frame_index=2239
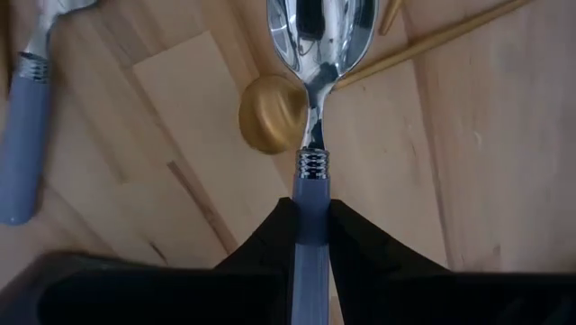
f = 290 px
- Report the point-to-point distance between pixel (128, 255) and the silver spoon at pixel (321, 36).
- About 17.3cm.
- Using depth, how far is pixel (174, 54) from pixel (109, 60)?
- About 3.0cm.
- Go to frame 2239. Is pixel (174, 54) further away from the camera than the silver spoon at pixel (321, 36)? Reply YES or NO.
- YES.
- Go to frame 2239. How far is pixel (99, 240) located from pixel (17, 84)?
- About 9.2cm.
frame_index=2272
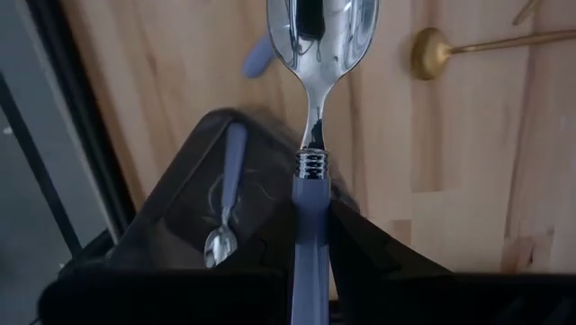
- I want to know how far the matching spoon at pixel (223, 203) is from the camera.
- About 29.8cm.
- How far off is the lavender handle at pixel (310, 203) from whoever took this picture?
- About 9.5cm.
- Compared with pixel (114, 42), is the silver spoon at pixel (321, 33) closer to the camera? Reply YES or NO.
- YES.
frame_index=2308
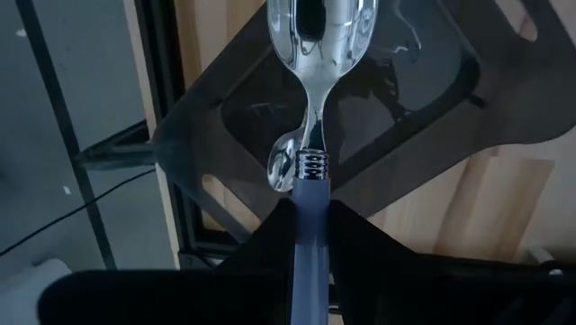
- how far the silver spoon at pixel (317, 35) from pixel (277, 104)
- About 14.4cm.
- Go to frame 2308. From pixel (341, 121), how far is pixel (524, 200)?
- About 16.5cm.
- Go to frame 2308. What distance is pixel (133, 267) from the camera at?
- About 153.2cm.
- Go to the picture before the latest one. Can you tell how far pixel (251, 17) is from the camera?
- About 24.5cm.
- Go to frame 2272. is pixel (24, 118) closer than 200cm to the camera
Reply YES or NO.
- YES.
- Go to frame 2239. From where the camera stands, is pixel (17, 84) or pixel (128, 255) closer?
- Pixel (17, 84).
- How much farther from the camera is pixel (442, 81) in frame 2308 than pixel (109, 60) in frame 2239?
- 7.2cm.
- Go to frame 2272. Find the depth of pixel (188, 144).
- About 27.6cm.
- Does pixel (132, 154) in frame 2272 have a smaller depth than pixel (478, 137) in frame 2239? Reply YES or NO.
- NO.
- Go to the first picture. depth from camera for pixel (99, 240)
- About 17.3cm.
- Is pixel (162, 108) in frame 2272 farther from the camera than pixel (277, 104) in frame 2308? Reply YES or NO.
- YES.
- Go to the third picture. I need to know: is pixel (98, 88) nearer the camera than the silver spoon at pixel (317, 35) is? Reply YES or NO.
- NO.
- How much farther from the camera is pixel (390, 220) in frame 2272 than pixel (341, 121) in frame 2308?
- 6.8cm.
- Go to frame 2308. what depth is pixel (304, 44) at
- About 9.0cm.
